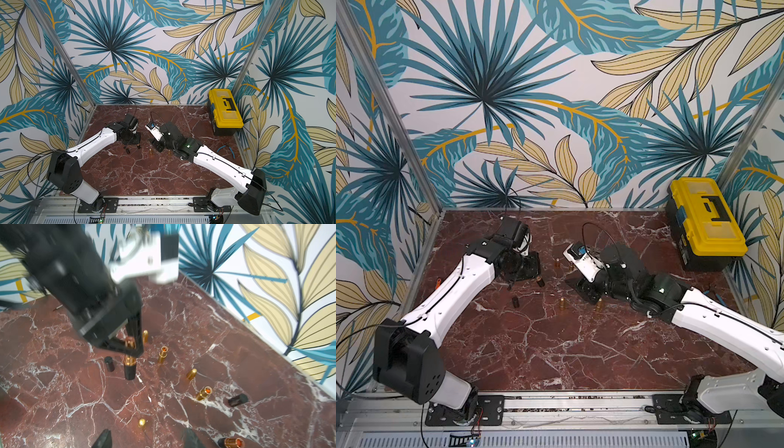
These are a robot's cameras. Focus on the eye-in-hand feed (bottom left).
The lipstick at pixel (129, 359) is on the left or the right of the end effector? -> left
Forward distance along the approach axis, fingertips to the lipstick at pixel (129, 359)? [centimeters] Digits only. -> 13.0
